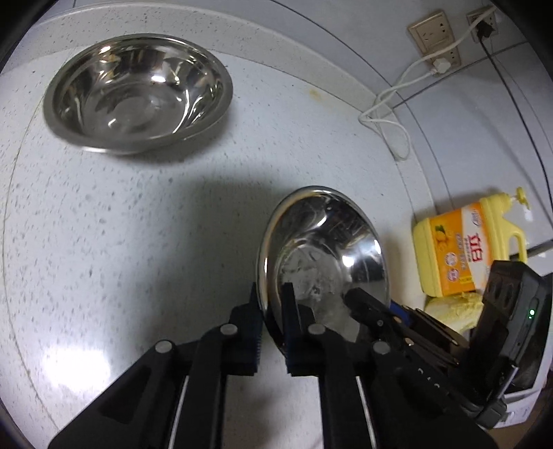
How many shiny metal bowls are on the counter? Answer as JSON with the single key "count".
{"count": 2}

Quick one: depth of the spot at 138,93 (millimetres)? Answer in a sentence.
The camera sees the spot at 138,93 at a depth of 100 mm.

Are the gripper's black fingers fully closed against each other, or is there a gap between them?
Open, with a gap

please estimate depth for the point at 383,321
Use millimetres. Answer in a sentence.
From the lens, the point at 383,321 is about 123 mm away.

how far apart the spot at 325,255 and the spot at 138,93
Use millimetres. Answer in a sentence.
The Euclidean distance from the spot at 325,255 to the spot at 138,93 measures 182 mm.

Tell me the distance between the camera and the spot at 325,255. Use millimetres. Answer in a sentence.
By my estimate, the spot at 325,255 is 153 mm from the camera.

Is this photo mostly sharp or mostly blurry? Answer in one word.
Sharp

